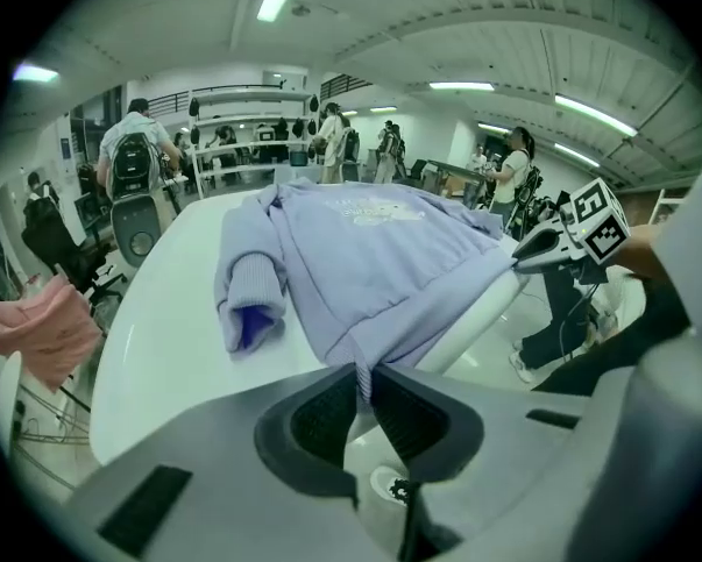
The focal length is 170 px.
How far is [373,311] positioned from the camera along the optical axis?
14.4cm

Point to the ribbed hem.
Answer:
[362,374]

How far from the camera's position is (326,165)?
1918 mm

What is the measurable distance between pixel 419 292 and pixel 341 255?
0.368 ft

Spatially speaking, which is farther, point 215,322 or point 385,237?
point 385,237

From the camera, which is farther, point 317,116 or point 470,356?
point 317,116

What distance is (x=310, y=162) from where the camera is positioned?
2219 mm

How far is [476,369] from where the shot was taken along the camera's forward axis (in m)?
0.922

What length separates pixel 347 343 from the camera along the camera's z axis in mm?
130

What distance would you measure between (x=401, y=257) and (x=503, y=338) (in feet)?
5.064

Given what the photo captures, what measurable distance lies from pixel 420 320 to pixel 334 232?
0.619 ft

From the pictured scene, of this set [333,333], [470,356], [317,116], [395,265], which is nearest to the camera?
[333,333]

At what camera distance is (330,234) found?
0.259m

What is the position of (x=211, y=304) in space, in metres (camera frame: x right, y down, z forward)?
(-0.166, 0.028, 0.180)

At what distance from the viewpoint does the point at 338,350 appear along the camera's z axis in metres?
0.130

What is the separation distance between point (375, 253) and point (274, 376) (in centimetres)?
18.5

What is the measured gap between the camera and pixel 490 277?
211 mm

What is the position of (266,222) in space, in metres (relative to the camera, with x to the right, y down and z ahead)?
(-0.125, -0.084, 0.239)
